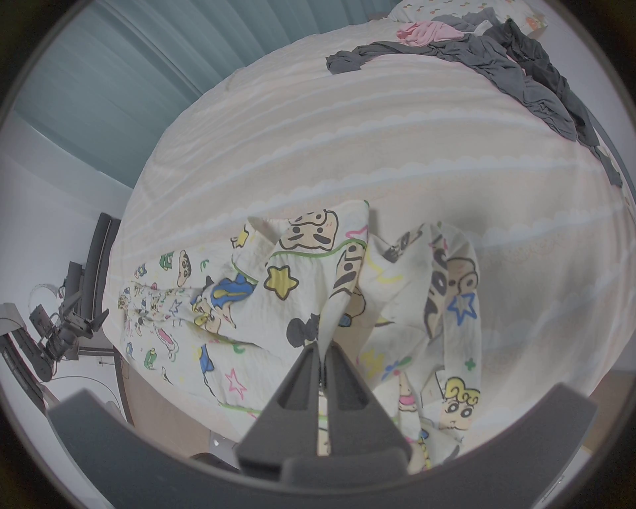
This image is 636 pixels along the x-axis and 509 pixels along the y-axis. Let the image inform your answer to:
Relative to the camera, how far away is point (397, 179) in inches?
5.54

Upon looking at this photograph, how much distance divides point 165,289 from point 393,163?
36.0cm

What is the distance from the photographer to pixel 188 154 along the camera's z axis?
35.3cm

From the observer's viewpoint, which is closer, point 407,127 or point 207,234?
point 407,127

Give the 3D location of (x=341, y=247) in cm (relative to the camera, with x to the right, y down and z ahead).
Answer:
(1.5, -0.5, 10.8)

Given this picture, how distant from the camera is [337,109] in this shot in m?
0.194

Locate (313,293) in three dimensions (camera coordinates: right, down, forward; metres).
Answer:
(-0.002, 0.023, 0.103)

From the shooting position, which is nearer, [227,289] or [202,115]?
[227,289]

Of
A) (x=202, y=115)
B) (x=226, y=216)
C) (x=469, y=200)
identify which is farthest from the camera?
(x=202, y=115)

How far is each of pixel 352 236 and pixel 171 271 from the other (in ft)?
0.926

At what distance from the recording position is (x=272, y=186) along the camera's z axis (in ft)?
0.622

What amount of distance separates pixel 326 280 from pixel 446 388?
0.371 ft

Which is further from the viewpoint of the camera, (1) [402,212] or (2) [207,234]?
(2) [207,234]

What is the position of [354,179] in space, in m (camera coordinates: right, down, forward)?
(0.036, -0.073, 0.155)

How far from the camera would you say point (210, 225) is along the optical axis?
213 millimetres

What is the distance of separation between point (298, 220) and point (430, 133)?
17.2 cm

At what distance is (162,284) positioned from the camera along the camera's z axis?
22.6cm

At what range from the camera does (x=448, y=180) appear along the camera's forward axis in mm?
124

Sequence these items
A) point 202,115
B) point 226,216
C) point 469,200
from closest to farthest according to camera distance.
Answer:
point 469,200, point 226,216, point 202,115

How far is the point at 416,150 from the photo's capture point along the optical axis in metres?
0.141

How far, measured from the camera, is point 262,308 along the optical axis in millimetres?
107

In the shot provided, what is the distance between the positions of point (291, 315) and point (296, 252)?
4.2cm
